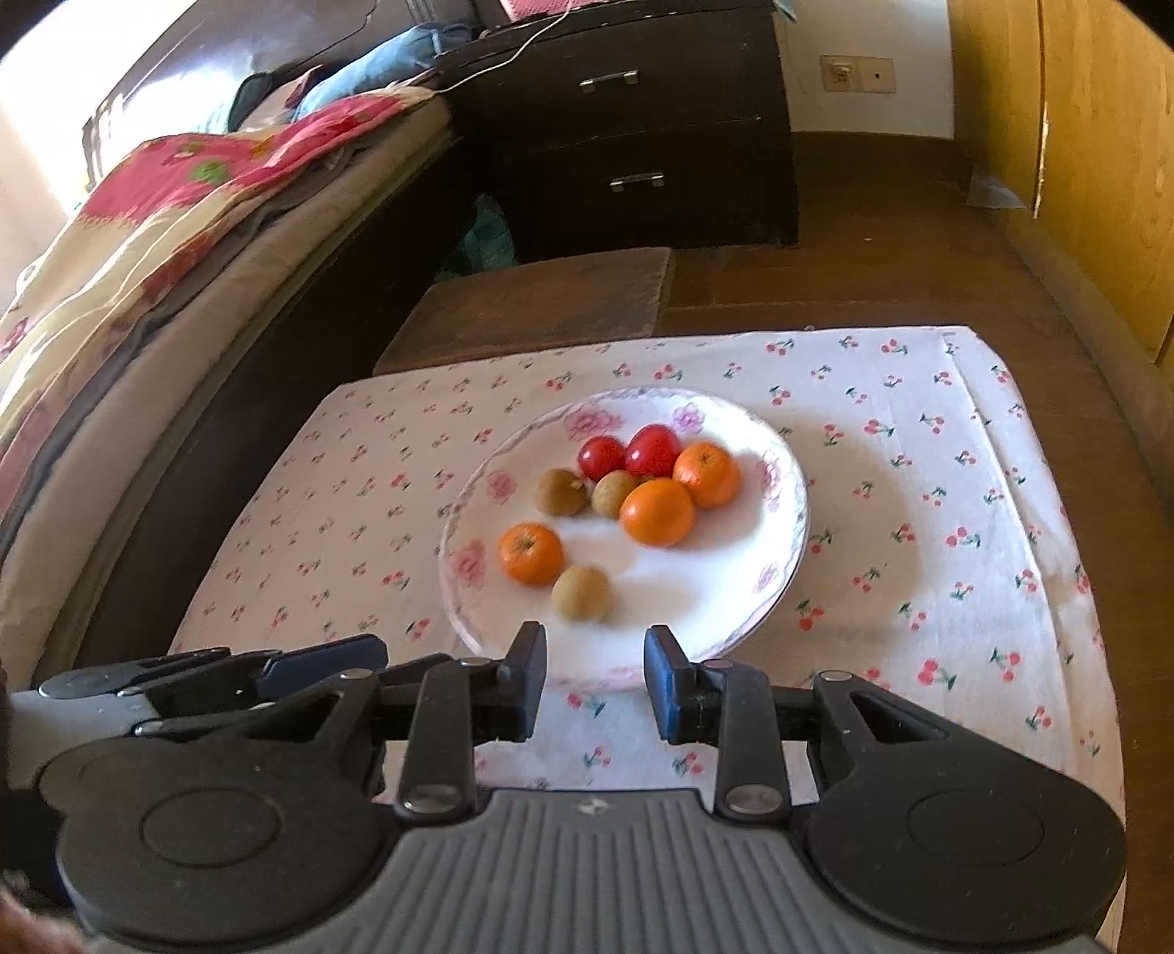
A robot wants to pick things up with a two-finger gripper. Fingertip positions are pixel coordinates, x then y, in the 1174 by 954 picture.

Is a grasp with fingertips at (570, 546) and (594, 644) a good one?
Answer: No

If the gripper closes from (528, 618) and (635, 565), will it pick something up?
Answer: Yes

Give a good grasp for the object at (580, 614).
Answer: [[539, 634], [630, 564]]

